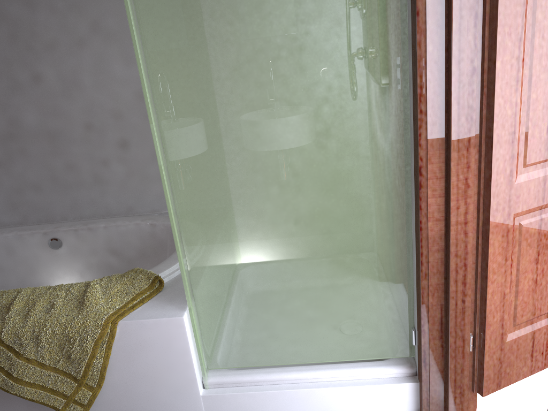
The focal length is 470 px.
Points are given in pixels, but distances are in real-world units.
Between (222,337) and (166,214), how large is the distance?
3.46ft

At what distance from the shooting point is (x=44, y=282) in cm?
252

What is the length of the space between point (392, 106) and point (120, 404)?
138cm

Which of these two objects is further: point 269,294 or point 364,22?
point 269,294

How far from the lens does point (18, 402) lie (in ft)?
5.67

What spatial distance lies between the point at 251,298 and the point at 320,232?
33 centimetres

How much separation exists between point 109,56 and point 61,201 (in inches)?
33.0

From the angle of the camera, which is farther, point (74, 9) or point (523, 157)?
point (74, 9)

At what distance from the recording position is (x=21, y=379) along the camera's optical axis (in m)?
1.61

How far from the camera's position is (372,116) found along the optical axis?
53.6 inches

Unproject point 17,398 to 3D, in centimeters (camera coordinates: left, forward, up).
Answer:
(93, 172, -70)

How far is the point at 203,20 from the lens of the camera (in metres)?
1.30

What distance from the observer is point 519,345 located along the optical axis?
58.9 inches

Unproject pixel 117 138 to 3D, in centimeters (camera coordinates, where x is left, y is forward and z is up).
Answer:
(81, 245, 35)

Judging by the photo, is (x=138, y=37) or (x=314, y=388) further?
(x=314, y=388)

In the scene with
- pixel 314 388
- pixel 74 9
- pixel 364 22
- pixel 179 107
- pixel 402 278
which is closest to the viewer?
pixel 364 22

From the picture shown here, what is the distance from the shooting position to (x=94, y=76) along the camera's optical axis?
2.34 metres

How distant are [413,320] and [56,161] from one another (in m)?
1.96

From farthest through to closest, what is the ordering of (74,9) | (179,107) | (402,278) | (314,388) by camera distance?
(74,9)
(314,388)
(402,278)
(179,107)

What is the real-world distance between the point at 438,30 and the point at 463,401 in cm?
115

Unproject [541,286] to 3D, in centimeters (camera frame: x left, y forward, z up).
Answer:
(-82, 146, -25)

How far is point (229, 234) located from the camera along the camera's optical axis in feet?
4.97

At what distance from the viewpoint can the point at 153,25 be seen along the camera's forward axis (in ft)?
4.29
